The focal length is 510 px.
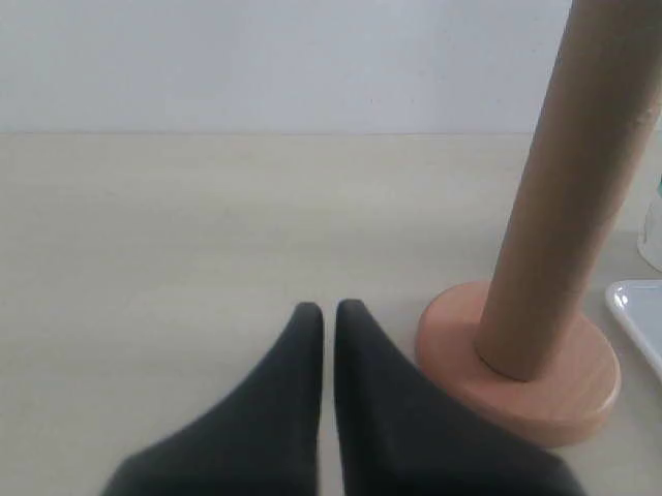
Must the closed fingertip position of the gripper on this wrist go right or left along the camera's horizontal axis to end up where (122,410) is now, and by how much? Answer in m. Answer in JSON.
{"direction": "left", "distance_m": 0.130}

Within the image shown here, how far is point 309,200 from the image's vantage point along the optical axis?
538 mm

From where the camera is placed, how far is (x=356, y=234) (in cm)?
48.6

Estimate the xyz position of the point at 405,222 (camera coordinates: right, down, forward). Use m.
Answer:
(0.076, -0.002, 0.503)

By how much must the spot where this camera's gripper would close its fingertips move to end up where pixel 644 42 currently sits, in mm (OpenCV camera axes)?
(123, -104, 84)

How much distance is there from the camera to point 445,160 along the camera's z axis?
624 mm

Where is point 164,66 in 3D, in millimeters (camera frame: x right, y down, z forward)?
(-202, -195, 630)

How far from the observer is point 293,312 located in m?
0.393

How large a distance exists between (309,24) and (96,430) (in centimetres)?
48.2

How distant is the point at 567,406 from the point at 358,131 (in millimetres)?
462

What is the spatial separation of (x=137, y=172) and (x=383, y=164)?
0.945ft

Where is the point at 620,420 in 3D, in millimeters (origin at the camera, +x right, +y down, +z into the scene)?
(178, 119, 314)

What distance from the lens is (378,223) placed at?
50.3cm

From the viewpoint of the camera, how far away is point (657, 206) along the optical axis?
441 mm

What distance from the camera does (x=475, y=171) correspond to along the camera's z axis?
0.600 m

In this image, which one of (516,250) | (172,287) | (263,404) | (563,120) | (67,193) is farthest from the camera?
(67,193)

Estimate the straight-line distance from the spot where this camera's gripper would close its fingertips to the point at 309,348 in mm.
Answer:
30

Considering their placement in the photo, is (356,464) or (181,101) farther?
(181,101)

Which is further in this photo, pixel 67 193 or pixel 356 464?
pixel 67 193

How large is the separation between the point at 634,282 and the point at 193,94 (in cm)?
52.7

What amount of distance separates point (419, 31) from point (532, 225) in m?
0.422

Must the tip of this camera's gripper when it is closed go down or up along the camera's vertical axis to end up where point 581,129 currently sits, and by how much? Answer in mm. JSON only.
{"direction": "up", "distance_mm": 74}

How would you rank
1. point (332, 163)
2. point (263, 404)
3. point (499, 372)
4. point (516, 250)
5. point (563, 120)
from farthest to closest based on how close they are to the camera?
point (332, 163) > point (499, 372) > point (516, 250) > point (563, 120) > point (263, 404)

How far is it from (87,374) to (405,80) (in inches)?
19.36

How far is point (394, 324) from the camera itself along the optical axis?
0.381 meters

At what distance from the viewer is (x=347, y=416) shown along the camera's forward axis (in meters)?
0.095

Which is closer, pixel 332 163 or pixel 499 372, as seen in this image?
pixel 499 372
